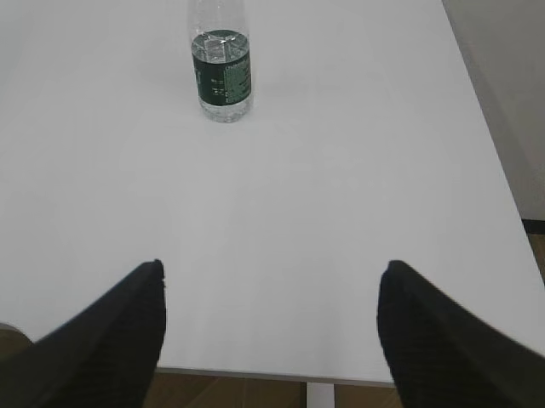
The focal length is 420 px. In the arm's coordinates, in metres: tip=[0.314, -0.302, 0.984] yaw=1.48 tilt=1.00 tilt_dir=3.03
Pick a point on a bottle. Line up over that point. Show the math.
Bottle: at (218, 29)
Where the gripper would land: (255, 387)
Gap right in the picture: about -0.039 m
Gap up in the picture: about 0.295 m
Picture right, in the arm's axes = (cos(yaw), sin(yaw)) = (cos(1.48), sin(1.48)) = (0.091, 0.996)
Picture up, in the arm's axes = (-sin(yaw), cos(yaw)) = (-0.996, 0.091)
Move = gap right * picture right + gap up * picture up = -0.039 * (0.091, 0.996) + 0.295 * (-0.996, 0.091) = (-0.297, -0.012) m
New position = tip + move = (0.314, -0.302) + (-0.297, -0.012) = (0.017, -0.314) m
Distance to move = sqrt((-0.297)^2 + (-0.012)^2) = 0.297 m
Lined up already (within 0.02 m)? 0.297 >= 0.02, so no
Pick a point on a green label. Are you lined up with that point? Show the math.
Green label: at (224, 84)
Where the gripper would land: (255, 387)
Gap right in the picture: about -0.036 m
Gap up in the picture: about 0.281 m
Picture right, in the arm's axes = (cos(yaw), sin(yaw)) = (cos(1.48), sin(1.48)) = (0.091, 0.996)
Picture up, in the arm's axes = (-sin(yaw), cos(yaw)) = (-0.996, 0.091)
Move = gap right * picture right + gap up * picture up = -0.036 * (0.091, 0.996) + 0.281 * (-0.996, 0.091) = (-0.283, -0.010) m
New position = tip + move = (0.314, -0.302) + (-0.283, -0.010) = (0.031, -0.312) m
Distance to move = sqrt((-0.283)^2 + (-0.010)^2) = 0.283 m
Lined up (within 0.02 m)? 0.283 >= 0.02, so no
